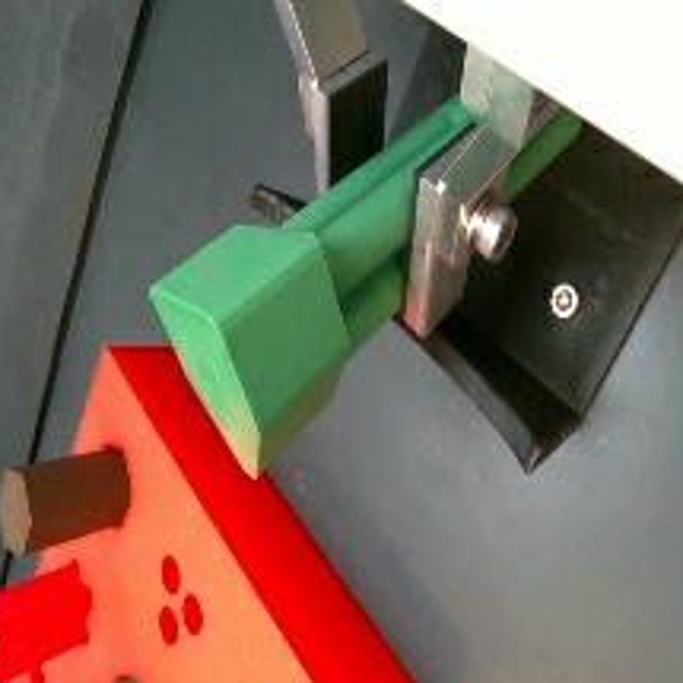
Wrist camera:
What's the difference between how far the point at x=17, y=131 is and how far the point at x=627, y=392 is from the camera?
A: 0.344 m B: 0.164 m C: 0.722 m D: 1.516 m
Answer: B
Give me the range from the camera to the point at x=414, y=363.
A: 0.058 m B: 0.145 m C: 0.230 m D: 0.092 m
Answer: C
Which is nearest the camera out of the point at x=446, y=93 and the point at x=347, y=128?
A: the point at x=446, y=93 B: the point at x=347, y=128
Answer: B
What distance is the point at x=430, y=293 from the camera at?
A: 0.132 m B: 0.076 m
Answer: A
